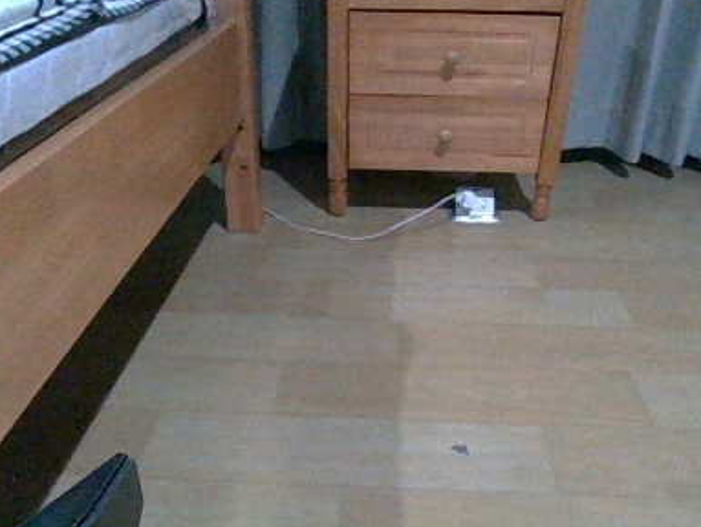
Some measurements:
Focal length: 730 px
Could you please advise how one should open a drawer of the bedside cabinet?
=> Grip the drawer's round knob firmly and pull it straight out, slowly and gently.
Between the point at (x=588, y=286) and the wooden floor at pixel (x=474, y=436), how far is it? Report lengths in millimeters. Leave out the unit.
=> 459
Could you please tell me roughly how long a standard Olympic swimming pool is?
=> A standard Olympic swimming pool is 50 metres long.
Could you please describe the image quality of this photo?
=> The photo is somewhat grainy and soft, with dim, uneven lighting.
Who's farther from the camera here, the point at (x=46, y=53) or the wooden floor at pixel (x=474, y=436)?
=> wooden floor at pixel (x=474, y=436)
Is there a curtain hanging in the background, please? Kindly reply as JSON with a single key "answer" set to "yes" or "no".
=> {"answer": "yes"}
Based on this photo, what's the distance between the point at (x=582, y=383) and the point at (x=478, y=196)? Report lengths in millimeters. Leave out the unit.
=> 609
